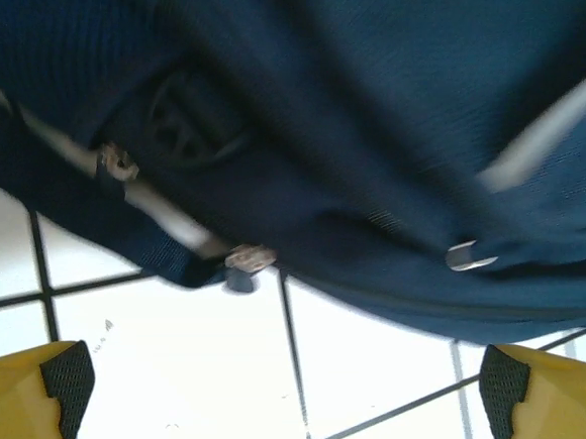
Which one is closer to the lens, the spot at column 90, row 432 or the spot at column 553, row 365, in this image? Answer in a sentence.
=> The spot at column 90, row 432 and the spot at column 553, row 365 differ in depth, and the closer of them is the spot at column 553, row 365.
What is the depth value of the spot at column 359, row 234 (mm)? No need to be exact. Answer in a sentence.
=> From the lens, the spot at column 359, row 234 is about 144 millimetres away.
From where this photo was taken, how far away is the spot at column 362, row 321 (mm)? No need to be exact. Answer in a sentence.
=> The depth of the spot at column 362, row 321 is 212 millimetres.
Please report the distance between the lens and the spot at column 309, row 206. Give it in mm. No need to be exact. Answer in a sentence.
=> The spot at column 309, row 206 has a depth from the camera of 139 millimetres.
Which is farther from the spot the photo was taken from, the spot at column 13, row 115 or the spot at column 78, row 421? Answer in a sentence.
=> Of the spot at column 13, row 115 and the spot at column 78, row 421, the one sitting further away is the spot at column 13, row 115.
